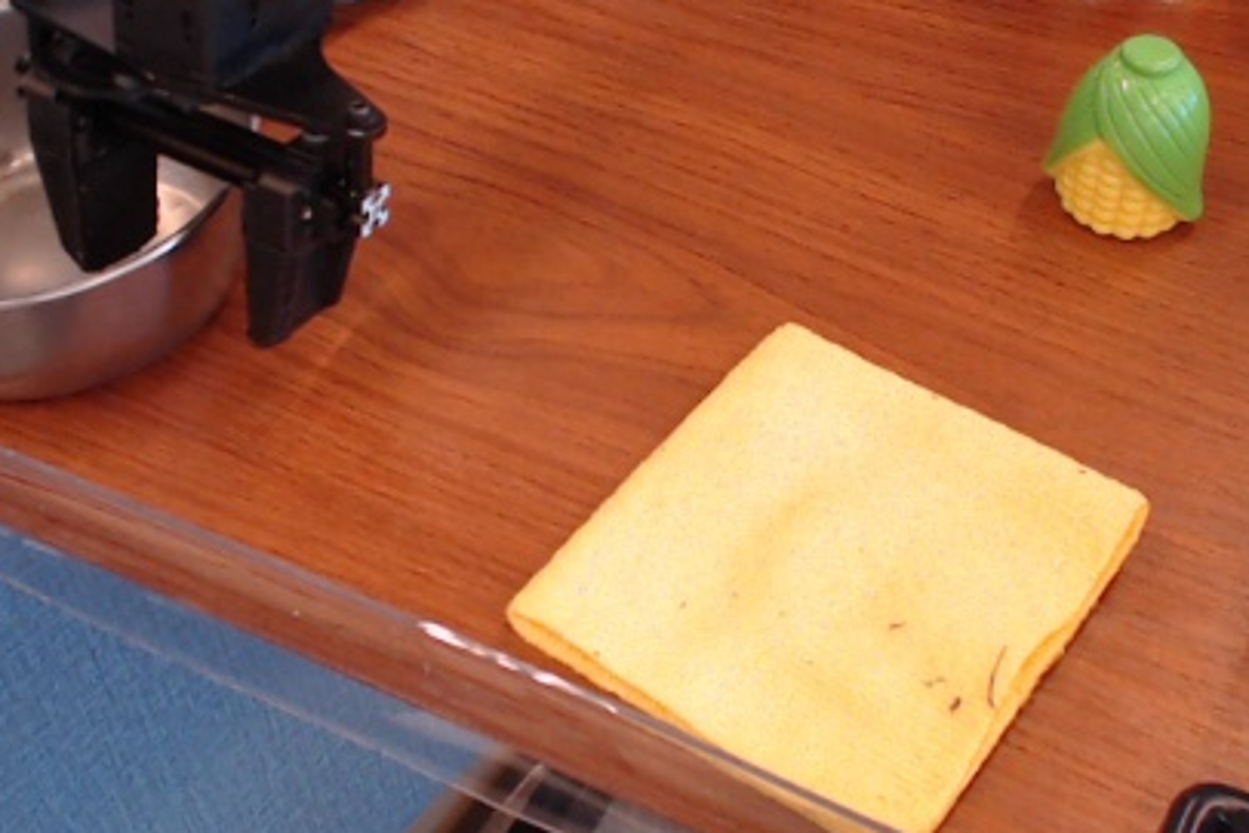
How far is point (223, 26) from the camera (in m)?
0.406
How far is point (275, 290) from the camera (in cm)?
42.7
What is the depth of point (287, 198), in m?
0.410
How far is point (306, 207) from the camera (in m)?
0.414
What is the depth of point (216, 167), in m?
0.430
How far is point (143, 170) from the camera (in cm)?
46.4
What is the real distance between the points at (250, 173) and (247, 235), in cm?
1.5
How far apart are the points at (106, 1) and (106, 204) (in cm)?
5.1
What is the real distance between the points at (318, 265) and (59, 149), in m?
0.065
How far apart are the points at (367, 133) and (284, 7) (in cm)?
4.2
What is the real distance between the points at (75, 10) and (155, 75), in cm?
3.5
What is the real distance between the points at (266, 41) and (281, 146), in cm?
2.4
